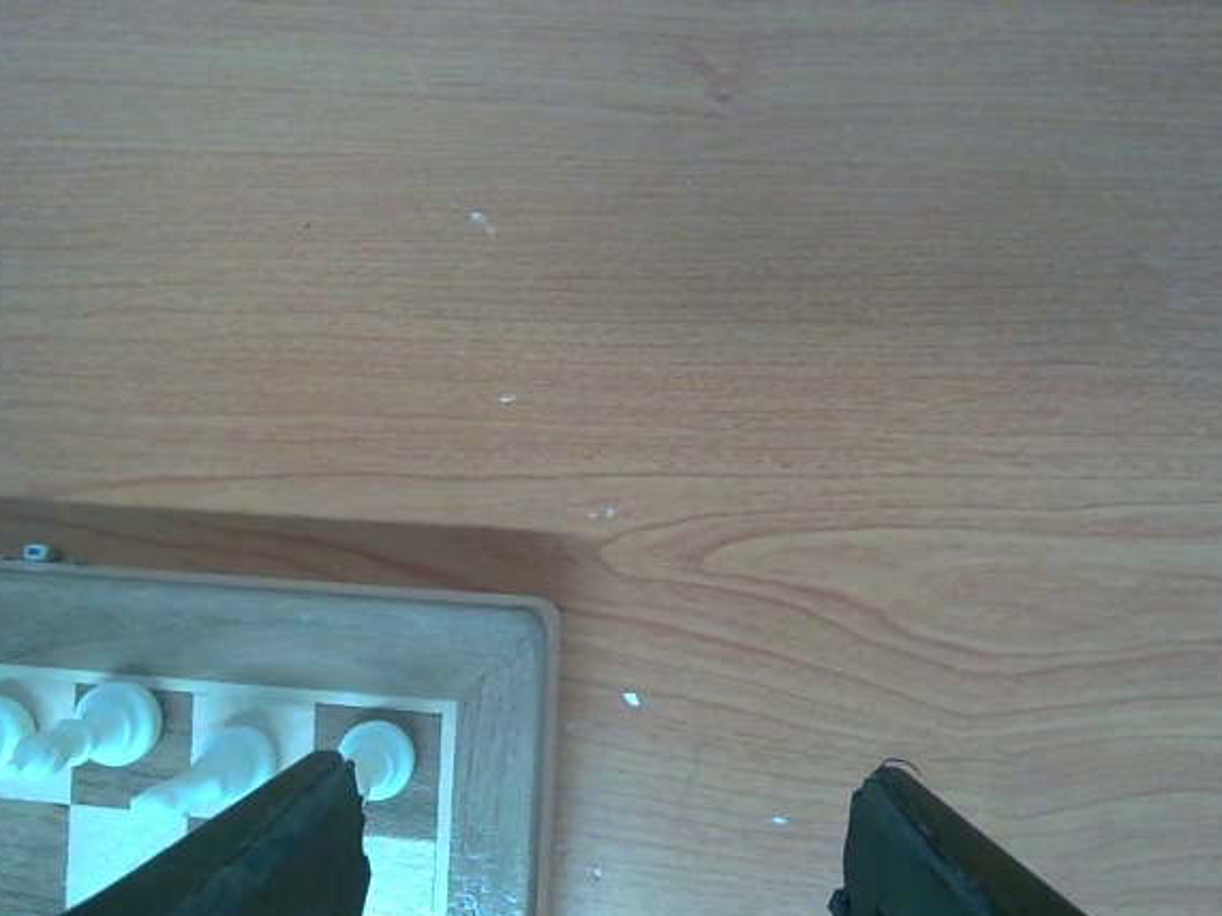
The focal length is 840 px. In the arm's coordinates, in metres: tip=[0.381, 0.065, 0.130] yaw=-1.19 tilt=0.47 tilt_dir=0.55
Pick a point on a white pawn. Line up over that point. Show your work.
White pawn: pixel (114, 726)
Where the gripper would land: (655, 651)
Offset right in the image ≈ -0.122 m
Offset up in the image ≈ -0.015 m
Image right, in the arm's axes = (cos(yaw), sin(yaw)) = (cos(-1.19), sin(-1.19)) = (0.372, -0.928)
Image up, in the arm's axes = (-sin(yaw), cos(yaw)) = (0.928, 0.372)
Move = offset right × image right + offset up × image up = -0.122 × (0.372, -0.928) + (-0.015) × (0.928, 0.372) = (-0.059, 0.108) m
Goal = tip + move = (0.381, 0.065) + (-0.059, 0.108) = (0.322, 0.173) m
Distance to move = √((-0.059)² + 0.108²) = 0.123 m
Lined up to begin with (within 0.02 m)? 0.123 ≥ 0.02, so no
